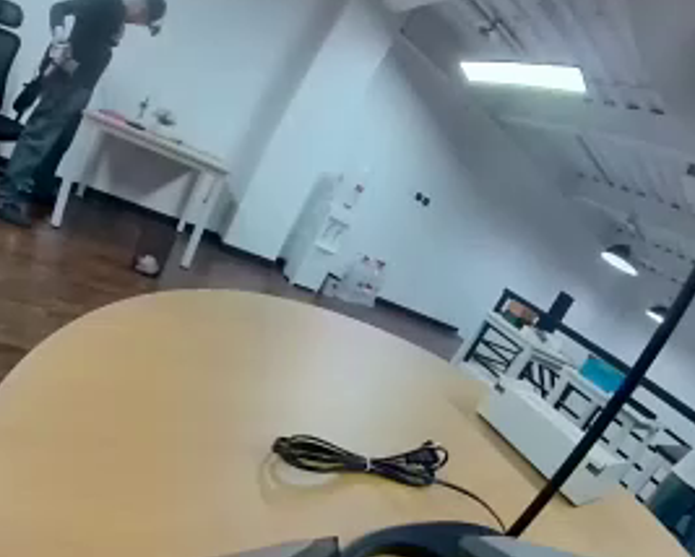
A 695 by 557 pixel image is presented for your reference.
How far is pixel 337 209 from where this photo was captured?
144.61 inches

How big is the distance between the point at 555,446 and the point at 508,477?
0.101 m

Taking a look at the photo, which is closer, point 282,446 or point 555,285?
point 282,446

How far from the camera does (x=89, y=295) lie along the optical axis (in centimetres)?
186.4

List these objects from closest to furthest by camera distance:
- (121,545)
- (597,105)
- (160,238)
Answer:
(121,545) → (160,238) → (597,105)

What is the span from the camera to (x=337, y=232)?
375.2 centimetres

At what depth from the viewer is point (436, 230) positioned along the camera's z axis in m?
4.638

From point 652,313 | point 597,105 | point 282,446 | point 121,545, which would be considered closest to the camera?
point 121,545

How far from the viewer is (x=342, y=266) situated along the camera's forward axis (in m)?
4.210

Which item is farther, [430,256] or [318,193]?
[430,256]

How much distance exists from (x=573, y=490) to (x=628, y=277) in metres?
5.616

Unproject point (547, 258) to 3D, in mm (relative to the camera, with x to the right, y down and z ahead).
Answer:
(3089, -364, 5621)

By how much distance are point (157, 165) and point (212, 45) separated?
3.613 ft

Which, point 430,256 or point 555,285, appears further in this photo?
point 555,285

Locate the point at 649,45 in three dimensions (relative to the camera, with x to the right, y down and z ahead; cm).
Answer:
(199.5, -170.2, 207.7)

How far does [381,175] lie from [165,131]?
82.99 inches

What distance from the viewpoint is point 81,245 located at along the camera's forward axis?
7.616 ft

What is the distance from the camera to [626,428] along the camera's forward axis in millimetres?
1707

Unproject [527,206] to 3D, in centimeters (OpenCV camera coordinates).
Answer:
(241.8, -103.1, 501.4)

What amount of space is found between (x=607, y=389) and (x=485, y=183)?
3.244 m

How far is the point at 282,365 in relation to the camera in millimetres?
517

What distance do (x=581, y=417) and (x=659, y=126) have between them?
8.490 ft

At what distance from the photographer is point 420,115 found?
3.955 metres
